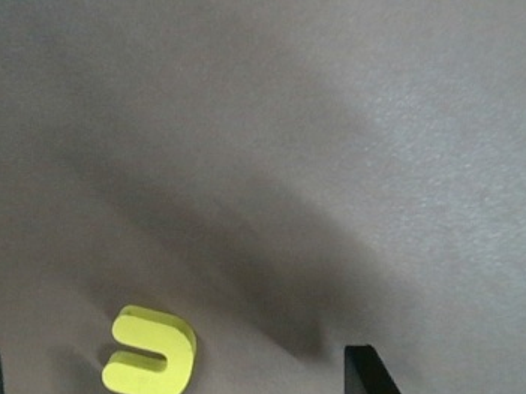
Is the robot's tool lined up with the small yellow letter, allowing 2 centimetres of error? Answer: yes
